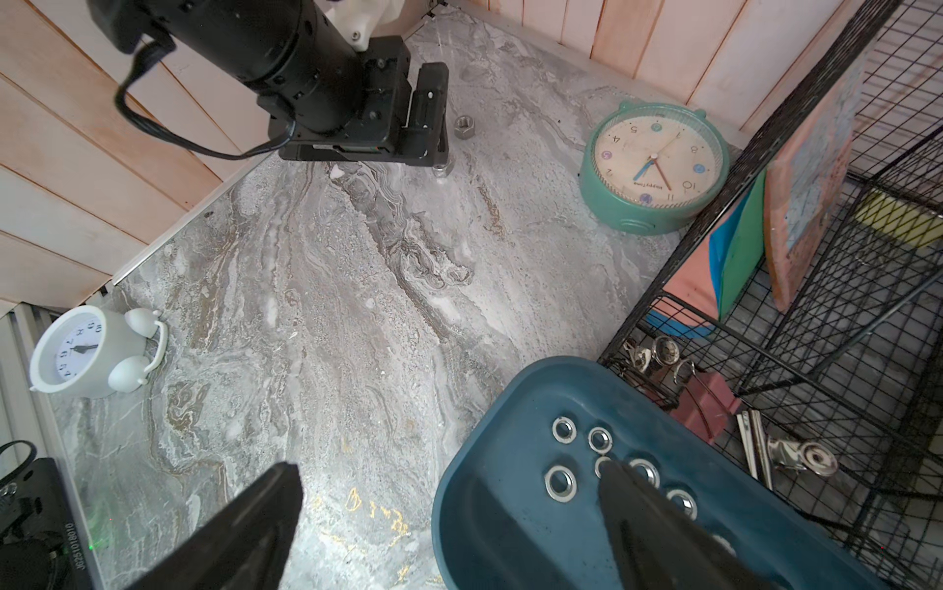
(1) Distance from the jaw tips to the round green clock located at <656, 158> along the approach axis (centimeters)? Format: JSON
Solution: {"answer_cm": 27.8}
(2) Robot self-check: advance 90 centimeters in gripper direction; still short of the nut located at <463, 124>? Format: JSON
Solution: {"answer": false}
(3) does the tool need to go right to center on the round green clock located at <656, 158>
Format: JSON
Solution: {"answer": true}
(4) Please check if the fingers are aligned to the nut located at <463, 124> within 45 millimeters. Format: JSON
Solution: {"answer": false}
